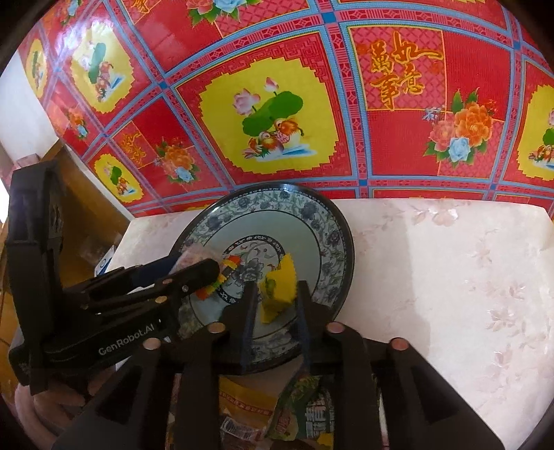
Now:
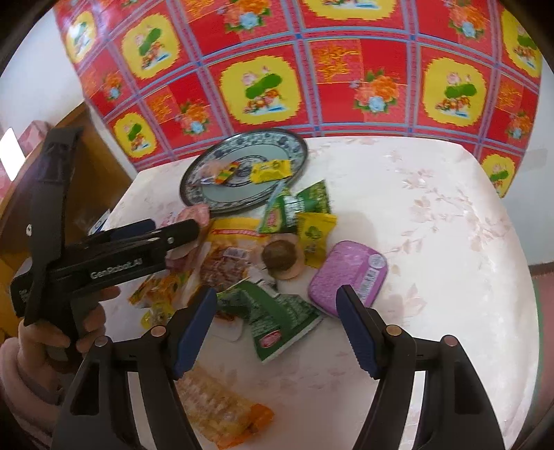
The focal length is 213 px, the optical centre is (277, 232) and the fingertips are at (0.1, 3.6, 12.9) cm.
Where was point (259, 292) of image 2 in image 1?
out of view
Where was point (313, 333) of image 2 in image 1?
out of view
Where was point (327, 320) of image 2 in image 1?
out of view
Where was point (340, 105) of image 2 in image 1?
[404, 148]
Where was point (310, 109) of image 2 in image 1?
[354, 152]
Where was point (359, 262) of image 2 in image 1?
out of view
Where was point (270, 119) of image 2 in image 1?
[288, 167]
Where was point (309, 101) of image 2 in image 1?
[352, 140]
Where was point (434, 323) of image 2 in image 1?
out of view
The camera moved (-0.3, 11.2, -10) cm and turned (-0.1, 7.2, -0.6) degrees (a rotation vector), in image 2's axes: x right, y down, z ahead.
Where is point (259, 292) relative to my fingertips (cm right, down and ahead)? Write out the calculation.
In image 1: out of view, so can't triangulate
Depth by eye ≈ 13.0 cm
Right of the camera ≈ -1.2 cm
Down from the camera ≈ 3.8 cm
From the fingertips = (right, down, depth) - fingertips = (-1.2, 3.8, 13.0) - (0.1, 3.6, 12.9) = (-1.3, 0.2, 0.1) cm
Between the fingers? yes
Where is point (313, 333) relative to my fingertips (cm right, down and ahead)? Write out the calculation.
In image 1: out of view, so can't triangulate
Depth by eye ≈ 13.9 cm
Right of the camera ≈ 2.5 cm
Down from the camera ≈ 7.2 cm
From the fingertips = (right, down, depth) - fingertips = (2.5, 7.2, 13.9) - (0.1, 3.6, 12.9) = (2.4, 3.6, 1.0) cm
Between the fingers? no
